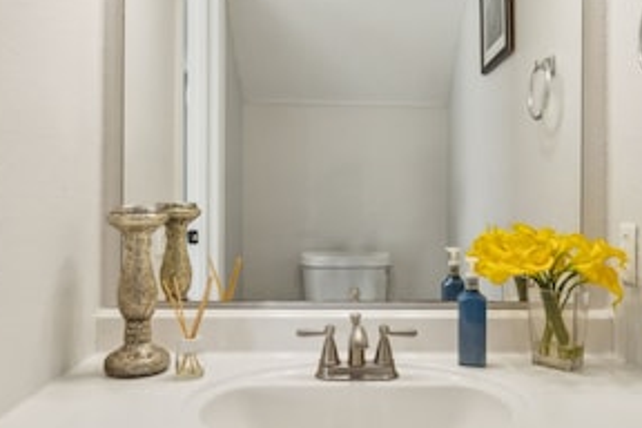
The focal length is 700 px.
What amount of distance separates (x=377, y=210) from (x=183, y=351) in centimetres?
47

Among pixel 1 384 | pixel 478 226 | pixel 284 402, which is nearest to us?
pixel 1 384

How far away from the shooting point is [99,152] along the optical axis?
1355 mm

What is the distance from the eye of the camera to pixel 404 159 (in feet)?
4.70

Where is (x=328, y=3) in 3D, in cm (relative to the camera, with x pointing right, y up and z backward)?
(2, 45, -145)

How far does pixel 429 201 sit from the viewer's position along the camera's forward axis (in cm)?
143

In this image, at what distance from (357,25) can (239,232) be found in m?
0.50

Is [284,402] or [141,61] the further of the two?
[141,61]

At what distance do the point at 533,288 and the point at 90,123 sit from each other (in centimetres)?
87

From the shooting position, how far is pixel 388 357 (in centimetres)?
122

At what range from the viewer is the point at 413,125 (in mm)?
1441

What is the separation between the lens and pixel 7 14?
96cm

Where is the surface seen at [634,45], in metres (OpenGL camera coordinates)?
(0.57, 0.30, -1.21)

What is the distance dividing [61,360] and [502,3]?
1071 millimetres

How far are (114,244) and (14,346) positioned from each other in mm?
393

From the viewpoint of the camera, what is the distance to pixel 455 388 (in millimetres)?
1172

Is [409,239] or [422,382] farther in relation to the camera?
[409,239]

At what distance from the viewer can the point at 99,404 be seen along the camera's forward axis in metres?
1.06

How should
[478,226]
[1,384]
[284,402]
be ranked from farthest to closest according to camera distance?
[478,226]
[284,402]
[1,384]

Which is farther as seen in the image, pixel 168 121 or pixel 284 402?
pixel 168 121

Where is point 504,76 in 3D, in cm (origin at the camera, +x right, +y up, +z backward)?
(38, 29, -141)

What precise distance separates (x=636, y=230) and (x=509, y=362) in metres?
0.33

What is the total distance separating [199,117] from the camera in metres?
1.44
